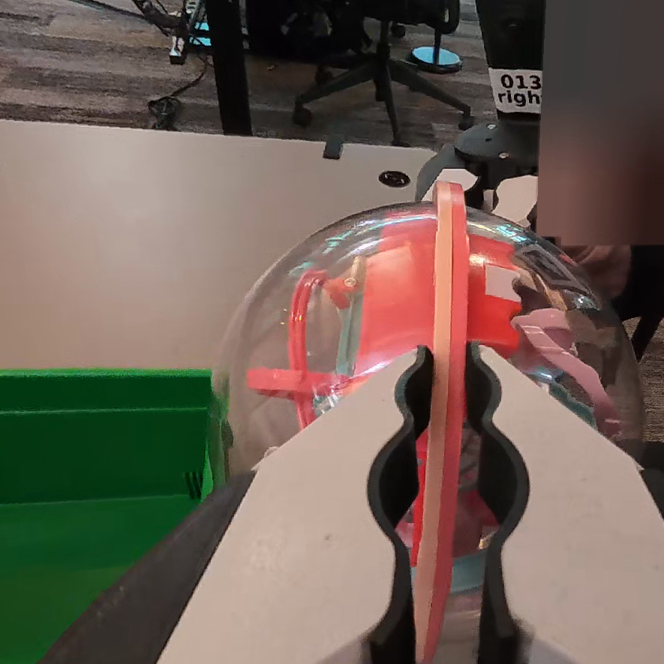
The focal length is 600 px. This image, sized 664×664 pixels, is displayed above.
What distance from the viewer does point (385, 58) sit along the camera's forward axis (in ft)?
7.613

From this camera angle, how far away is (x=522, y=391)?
0.108 m

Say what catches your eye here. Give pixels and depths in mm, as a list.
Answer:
- maze ball [354, 319]: 167 mm
- grey table [4, 241]: 598 mm

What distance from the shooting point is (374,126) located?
7.965 feet

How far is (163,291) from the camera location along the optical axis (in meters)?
0.552

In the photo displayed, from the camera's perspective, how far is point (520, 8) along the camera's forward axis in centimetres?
32.1

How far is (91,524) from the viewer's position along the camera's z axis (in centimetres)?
38.3

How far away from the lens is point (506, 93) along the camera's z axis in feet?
1.204

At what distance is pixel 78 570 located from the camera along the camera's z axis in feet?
1.185

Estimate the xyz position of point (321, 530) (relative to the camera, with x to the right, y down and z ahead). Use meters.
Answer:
(-0.001, 0.028, 0.082)
